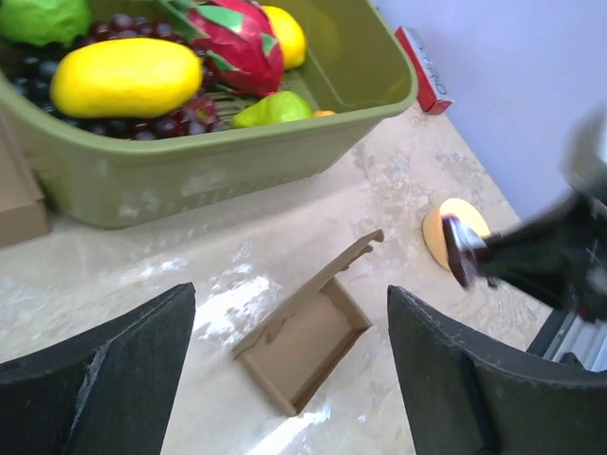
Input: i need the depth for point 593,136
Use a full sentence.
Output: The depth of point 593,136 is 18.0 centimeters.
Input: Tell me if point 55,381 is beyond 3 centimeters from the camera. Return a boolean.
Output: true
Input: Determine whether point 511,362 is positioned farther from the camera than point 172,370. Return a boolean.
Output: false
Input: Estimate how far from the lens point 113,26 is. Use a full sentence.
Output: From the viewpoint of this photo, point 113,26 is 34.8 centimeters away.
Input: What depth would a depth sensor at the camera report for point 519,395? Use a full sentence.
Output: The z-distance from the camera to point 519,395 is 5.7 centimeters.
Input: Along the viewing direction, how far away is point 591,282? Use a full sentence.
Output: The camera is separated from point 591,282 by 21.4 centimeters.
